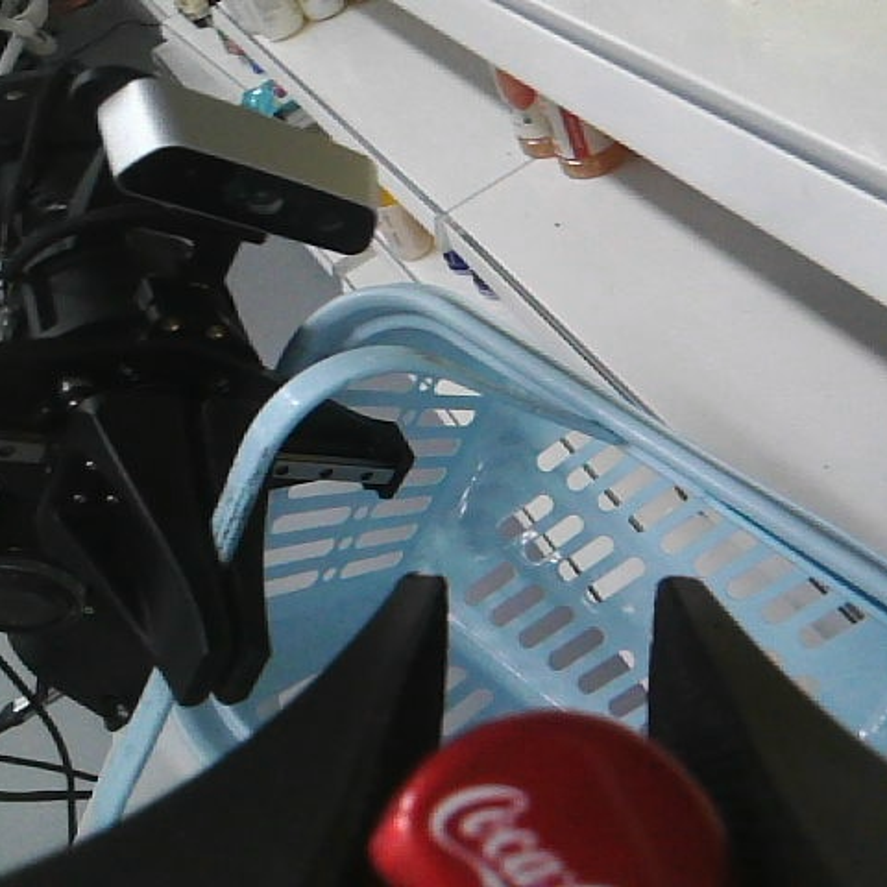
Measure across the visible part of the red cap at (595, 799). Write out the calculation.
Real span ≈ 2.4 cm
Edges: (394, 799), (706, 799)
Span in the image = 706 - 394 = 312 px
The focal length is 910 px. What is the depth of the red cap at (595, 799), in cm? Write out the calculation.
Distance = focal length · real span / span in the image = 910 · 2.4 / 312 = 7.0 cm
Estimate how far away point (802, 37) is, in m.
0.320
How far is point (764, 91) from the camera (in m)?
0.304
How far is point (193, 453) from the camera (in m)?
0.241
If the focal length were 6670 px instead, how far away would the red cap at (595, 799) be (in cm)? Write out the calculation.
Distance = focal length · real span / span in the image = 6670 · 2.4 / 312 = 51.3 cm
